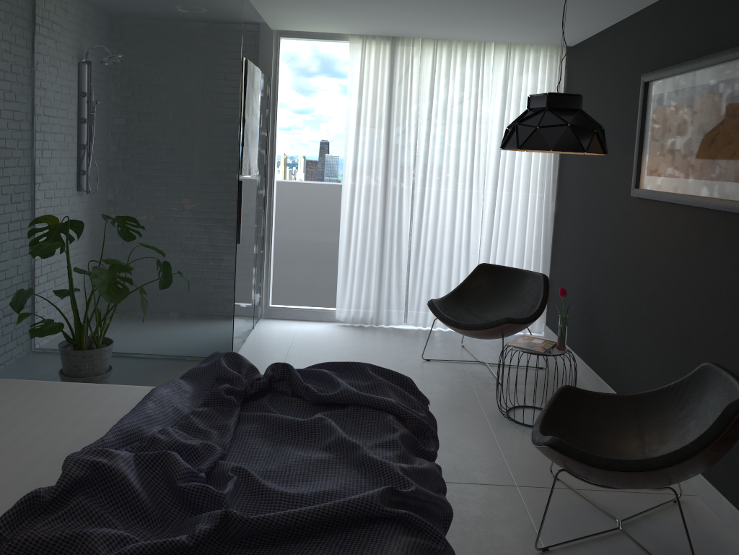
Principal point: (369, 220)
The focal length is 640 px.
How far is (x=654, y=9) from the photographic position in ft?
12.3

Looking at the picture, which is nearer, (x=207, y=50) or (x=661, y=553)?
(x=661, y=553)

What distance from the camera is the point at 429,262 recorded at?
18.2 ft

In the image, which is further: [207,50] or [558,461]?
[207,50]

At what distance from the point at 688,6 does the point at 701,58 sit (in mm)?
420

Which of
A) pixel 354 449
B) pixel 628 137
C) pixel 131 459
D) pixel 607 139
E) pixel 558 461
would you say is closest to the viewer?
pixel 131 459

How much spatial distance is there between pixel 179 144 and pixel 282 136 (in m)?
1.37

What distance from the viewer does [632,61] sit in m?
4.03

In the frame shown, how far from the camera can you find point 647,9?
12.6ft

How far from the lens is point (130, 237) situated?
4.02 m

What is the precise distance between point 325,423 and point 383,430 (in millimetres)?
199

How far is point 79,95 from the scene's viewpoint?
169 inches

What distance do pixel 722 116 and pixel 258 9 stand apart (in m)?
3.07

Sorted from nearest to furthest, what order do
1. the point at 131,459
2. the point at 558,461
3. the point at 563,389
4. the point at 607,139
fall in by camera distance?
the point at 131,459 < the point at 558,461 < the point at 563,389 < the point at 607,139

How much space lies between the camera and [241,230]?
14.7ft

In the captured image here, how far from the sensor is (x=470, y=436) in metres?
3.49

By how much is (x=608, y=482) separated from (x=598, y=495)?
64 cm

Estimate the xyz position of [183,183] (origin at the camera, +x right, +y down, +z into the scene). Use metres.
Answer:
(-1.27, -0.25, 4.35)

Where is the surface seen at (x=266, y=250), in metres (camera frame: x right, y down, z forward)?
(-0.90, 0.26, 5.61)

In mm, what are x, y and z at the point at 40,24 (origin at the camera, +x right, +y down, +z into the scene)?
(-2192, -1304, 4241)

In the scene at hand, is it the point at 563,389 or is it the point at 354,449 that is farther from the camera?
the point at 563,389

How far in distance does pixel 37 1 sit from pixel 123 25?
579 mm

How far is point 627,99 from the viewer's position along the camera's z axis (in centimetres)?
408
